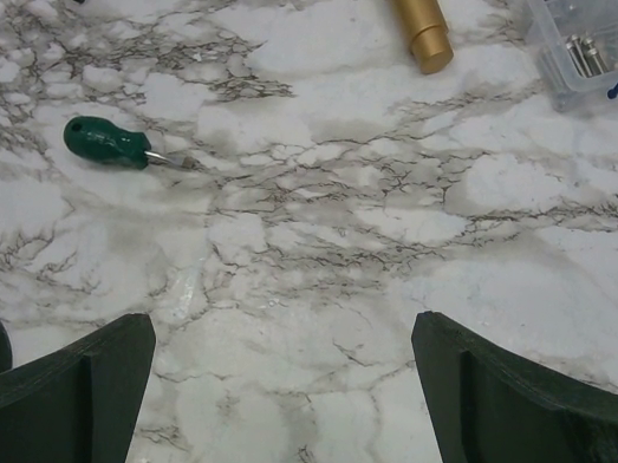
**Would a leftward sideways sweep of the gripper, in the camera's view, be the direction that could clip the gold microphone? Return JSON.**
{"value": "no"}

**Of the two upright gridlines in a rule-of-thirds overlay, which one, left or right, is closer to the gold microphone? Return JSON.**
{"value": "right"}

